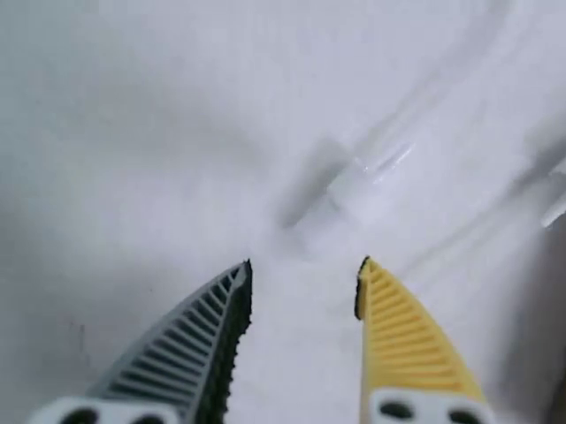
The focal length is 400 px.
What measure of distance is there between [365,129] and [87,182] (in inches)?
4.55

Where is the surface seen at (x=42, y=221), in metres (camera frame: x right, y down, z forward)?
(-0.102, 0.004, 0.169)

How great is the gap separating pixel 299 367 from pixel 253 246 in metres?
0.065

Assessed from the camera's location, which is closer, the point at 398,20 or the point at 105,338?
the point at 398,20

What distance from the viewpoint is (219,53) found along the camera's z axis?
15.1 centimetres

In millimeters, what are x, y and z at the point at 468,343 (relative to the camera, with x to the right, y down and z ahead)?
(86, 61, 188)

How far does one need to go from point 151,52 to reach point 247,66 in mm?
36

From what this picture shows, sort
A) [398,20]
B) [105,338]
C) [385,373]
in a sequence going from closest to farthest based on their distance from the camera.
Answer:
1. [385,373]
2. [398,20]
3. [105,338]

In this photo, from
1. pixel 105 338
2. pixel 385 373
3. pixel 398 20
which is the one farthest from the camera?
pixel 105 338

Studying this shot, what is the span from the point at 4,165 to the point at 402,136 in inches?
6.35

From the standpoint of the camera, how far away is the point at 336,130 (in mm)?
159

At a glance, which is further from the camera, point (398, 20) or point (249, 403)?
point (249, 403)

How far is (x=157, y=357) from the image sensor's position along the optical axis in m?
0.090

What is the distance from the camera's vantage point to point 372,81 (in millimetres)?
154

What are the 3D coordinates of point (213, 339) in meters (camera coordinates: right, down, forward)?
(-0.017, 0.030, 0.096)

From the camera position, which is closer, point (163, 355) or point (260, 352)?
point (163, 355)

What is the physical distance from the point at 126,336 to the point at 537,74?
20.6 centimetres

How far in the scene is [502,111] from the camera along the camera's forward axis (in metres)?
0.156

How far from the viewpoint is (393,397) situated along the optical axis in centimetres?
7.8

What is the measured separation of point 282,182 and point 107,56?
0.082 meters

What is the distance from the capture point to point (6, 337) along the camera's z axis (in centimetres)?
18.5

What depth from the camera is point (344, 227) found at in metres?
0.171

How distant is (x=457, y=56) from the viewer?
0.151 meters
